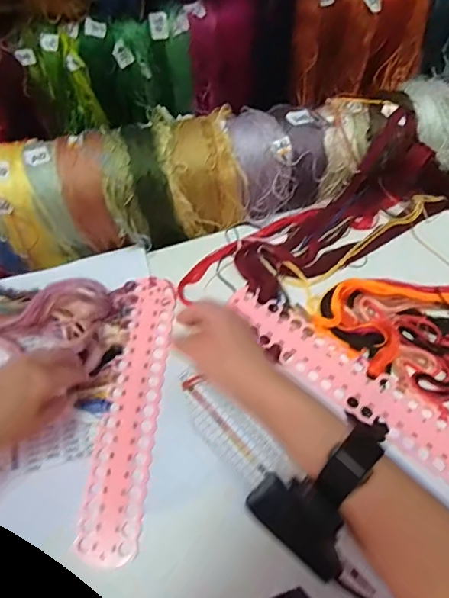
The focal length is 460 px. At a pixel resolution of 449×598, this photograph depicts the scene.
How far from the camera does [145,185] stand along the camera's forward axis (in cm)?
52.0

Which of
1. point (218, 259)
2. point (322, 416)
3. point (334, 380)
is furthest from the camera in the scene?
point (218, 259)

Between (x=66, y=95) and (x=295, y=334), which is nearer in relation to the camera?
(x=295, y=334)

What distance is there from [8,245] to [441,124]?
1.716 feet

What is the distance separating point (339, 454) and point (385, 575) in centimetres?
8.8

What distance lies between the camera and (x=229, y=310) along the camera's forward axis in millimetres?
384

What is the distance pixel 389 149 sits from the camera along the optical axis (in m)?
0.530

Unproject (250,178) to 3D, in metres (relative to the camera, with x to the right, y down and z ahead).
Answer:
(0.030, -0.140, 0.535)

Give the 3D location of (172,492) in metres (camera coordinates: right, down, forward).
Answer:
(-0.050, 0.186, 0.441)

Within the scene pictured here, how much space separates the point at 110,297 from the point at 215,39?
0.360 metres

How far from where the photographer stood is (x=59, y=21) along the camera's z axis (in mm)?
552

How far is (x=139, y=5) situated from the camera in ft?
1.746

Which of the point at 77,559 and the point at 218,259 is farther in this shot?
the point at 218,259

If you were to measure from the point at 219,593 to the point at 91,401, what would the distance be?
21.5 cm

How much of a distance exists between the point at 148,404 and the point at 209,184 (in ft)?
0.835

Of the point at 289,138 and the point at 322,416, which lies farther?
the point at 289,138

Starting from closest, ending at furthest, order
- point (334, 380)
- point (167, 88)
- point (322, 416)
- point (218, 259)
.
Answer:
point (322, 416) < point (334, 380) < point (218, 259) < point (167, 88)

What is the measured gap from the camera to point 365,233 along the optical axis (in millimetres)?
562

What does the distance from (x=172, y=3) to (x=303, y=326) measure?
0.424m

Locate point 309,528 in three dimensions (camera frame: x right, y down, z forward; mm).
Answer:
(55, 149, 298)

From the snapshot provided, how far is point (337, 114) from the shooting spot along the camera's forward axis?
532 millimetres

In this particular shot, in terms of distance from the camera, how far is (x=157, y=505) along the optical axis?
0.434m

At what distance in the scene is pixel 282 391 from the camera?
0.348m
